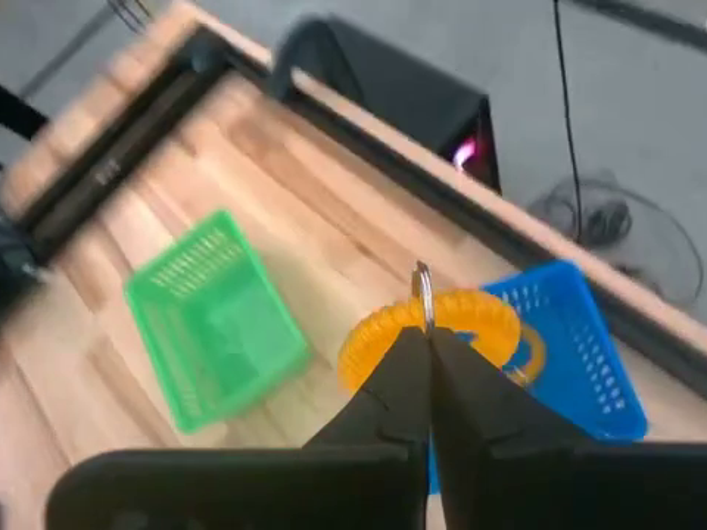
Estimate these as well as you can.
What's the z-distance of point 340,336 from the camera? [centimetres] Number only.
39.9
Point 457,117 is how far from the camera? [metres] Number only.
0.825
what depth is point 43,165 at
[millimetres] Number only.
617
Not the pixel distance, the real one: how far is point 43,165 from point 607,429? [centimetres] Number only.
67.8
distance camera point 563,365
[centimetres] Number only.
32.6
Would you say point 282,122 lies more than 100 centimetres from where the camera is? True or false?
False.
